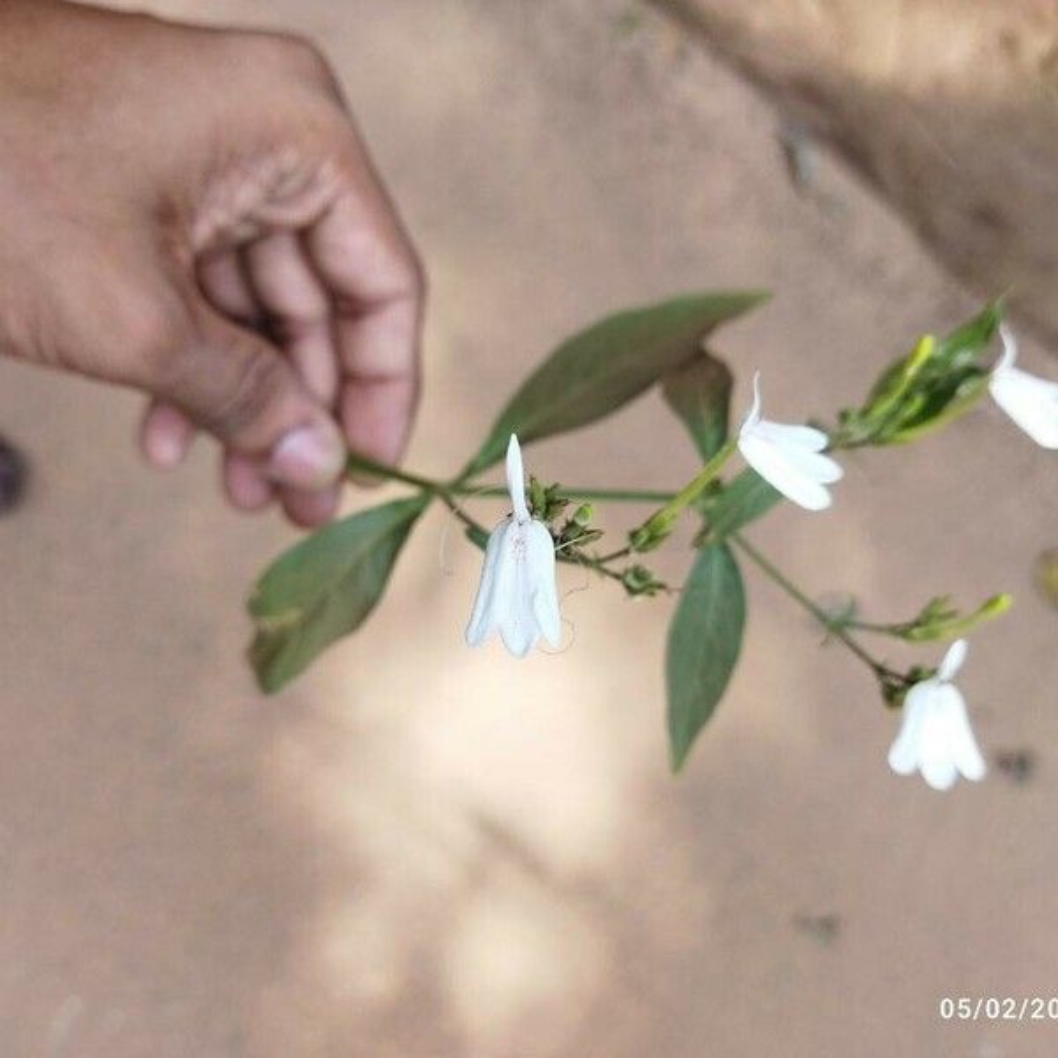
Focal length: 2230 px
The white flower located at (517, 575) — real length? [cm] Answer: 4.0 cm
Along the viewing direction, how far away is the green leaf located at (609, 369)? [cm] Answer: 54.2 cm
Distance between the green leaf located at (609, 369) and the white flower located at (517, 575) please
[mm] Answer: 136 mm
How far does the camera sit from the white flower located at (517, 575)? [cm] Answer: 41.7 cm
